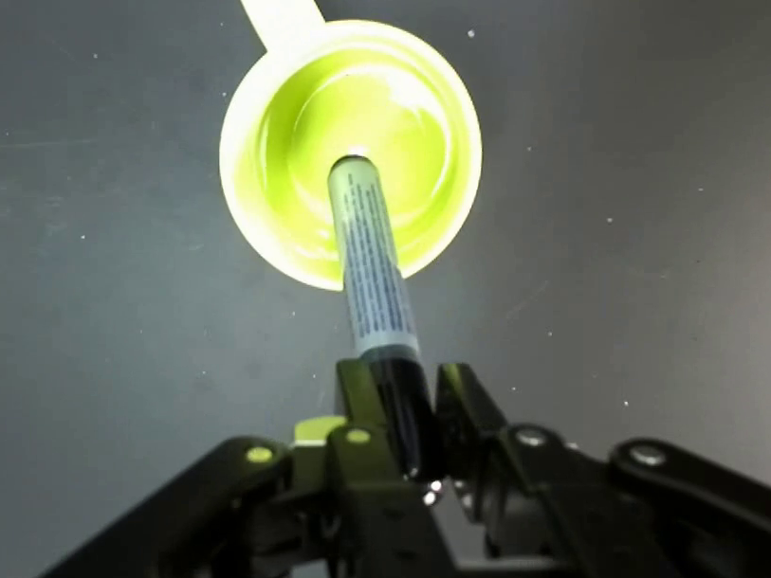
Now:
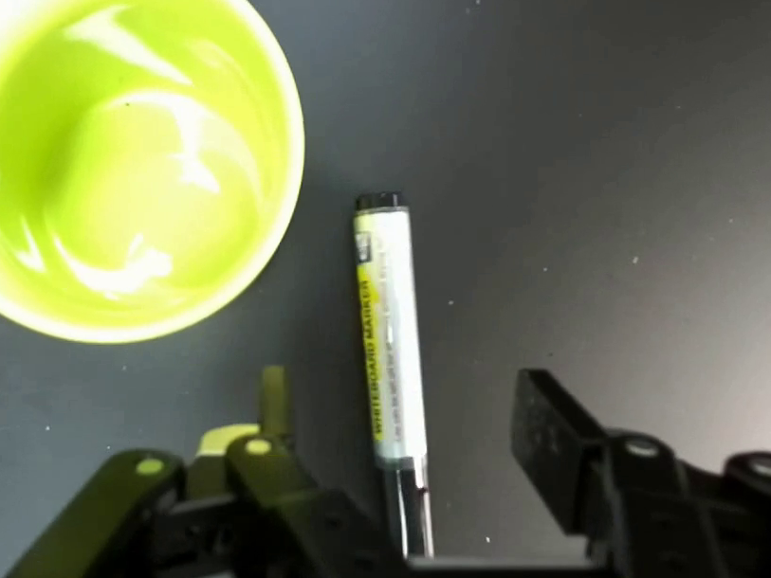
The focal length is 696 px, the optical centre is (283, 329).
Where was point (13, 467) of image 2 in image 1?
[273, 337]
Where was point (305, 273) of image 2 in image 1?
[487, 194]
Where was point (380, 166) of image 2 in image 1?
[555, 101]
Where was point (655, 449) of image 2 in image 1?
on the gripper
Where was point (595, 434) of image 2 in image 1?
on the gripper
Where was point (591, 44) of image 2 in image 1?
out of view
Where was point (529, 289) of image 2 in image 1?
[685, 200]
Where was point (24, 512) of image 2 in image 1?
[282, 366]
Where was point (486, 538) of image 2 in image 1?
[630, 397]
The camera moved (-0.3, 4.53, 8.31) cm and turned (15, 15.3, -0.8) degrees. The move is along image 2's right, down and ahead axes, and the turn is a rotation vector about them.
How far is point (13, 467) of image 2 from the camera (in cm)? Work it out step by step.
Match in image 1: (273, 337)
Lens distortion: small
Corrected for the turn = (273, 337) rotated by (-15, -15.3, 0.8) degrees = (75, 528)
Parallax in x = 75 − 13 = 62 px
Pixels from centre = 75 − 283 = -208 px
Depth = (focal length × move right − pixels from centre × move ahead) ÷ parallax = (696 × (-0.3) − (-208) × 8.31) ÷ 62 = (-208.8 − (-1728.48)) ÷ 62 = 1519.68 ÷ 62 = 24.5 cm
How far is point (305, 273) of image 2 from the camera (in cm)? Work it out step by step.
Match in image 1: (487, 194)
Lens distortion: small
Corrected for the turn = (487, 194) rotated by (-15, -15.3, 0.8) degrees = (294, 382)
Parallax in y = 382 − 273 = 109 px
Pixels from centre = 382 − 329 = 53 px
Depth = (focal length × move down − pixels from centre × move ahead) ÷ parallax = (696 × 4.53 − 53 × 8.31) ÷ 109 = (3152.88 − 440.43) ÷ 109 = 2712.45 ÷ 109 = 24.9 cm
